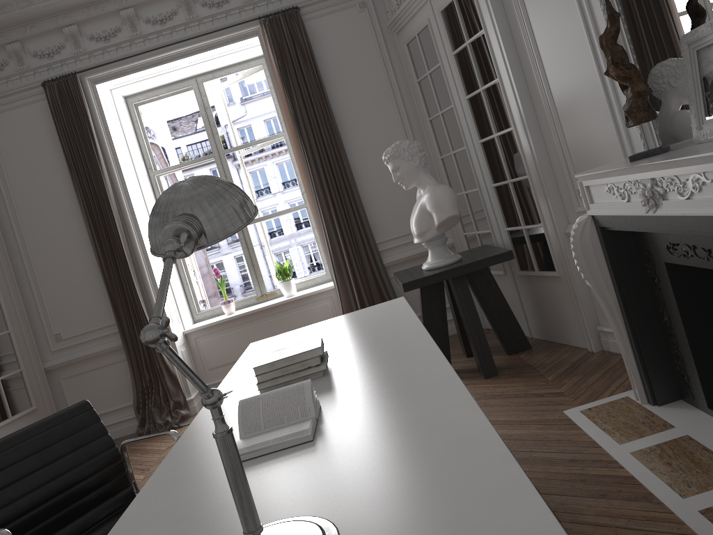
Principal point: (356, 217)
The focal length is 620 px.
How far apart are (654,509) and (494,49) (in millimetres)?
2803

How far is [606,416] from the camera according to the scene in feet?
9.59

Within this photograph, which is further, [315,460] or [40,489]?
[40,489]

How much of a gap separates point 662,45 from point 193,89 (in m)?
4.52

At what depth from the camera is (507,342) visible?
170 inches

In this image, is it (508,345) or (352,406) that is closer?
(352,406)

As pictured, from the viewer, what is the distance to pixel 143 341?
0.86 metres

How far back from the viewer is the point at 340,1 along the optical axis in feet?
17.7

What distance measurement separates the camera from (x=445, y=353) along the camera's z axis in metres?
4.32

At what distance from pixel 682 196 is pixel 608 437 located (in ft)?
3.94

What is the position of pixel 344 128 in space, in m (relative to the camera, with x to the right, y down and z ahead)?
(-0.11, -0.78, 5.41)

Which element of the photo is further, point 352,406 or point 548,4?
point 548,4

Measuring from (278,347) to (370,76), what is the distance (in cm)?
305

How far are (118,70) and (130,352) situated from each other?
244 centimetres

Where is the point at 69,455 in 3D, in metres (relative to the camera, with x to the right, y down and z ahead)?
(-0.96, 0.79, 2.05)

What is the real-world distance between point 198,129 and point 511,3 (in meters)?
6.05

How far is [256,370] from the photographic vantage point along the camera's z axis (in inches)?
87.2

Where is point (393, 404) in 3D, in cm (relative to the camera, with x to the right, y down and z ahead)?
(10, 51, 168)

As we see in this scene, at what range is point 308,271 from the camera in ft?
29.4

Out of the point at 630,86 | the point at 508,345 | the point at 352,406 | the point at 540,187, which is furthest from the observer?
the point at 508,345

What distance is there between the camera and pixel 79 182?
5315 mm

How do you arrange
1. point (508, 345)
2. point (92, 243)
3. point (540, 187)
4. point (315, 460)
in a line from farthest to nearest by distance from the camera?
1. point (92, 243)
2. point (508, 345)
3. point (540, 187)
4. point (315, 460)

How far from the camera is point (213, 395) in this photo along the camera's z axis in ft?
3.30
